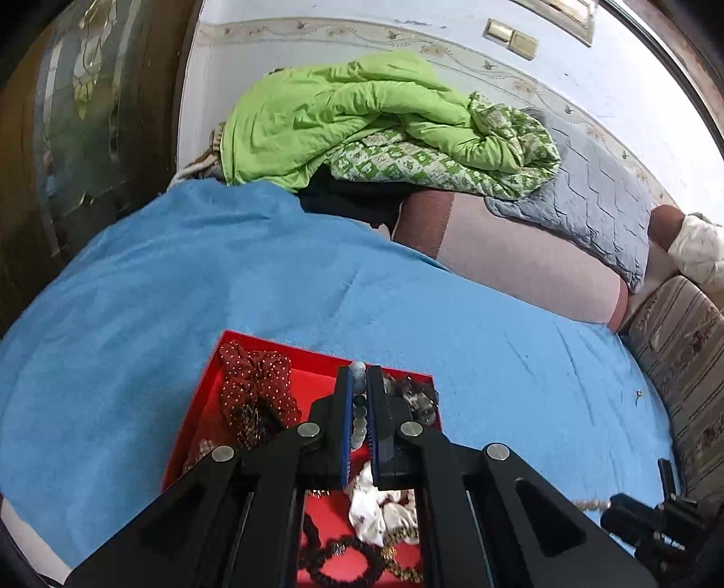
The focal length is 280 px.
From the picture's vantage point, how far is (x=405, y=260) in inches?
22.37

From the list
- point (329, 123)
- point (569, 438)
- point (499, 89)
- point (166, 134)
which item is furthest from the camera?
point (166, 134)

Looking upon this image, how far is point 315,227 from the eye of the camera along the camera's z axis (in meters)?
0.536

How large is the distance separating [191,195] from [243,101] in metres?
0.303

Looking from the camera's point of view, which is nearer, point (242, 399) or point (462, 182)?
point (242, 399)

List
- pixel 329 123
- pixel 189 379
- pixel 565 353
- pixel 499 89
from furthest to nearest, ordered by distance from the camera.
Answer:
1. pixel 499 89
2. pixel 329 123
3. pixel 565 353
4. pixel 189 379

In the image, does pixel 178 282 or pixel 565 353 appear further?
pixel 565 353

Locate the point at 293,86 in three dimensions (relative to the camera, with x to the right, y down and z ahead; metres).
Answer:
(-0.161, -0.522, 0.510)

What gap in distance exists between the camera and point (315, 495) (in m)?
0.194

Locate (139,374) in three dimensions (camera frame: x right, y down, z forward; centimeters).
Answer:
(-23.4, 7.7, 22.0)

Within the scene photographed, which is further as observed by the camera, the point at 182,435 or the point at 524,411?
the point at 524,411

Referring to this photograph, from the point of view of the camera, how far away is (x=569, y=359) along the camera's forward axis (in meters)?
0.459

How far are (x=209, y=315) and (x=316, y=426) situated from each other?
0.286 m

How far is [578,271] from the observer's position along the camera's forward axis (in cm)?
57.9

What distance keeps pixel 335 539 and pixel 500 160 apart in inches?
27.19

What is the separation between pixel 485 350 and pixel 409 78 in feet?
2.054

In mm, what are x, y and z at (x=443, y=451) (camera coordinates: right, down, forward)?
(23, 41, 67)

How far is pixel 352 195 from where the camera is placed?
61.9 centimetres

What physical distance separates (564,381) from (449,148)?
538 mm

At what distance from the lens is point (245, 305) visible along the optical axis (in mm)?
341

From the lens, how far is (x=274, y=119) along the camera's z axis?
52.3 centimetres

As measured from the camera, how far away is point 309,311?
14.64 inches

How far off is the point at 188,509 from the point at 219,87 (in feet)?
3.754
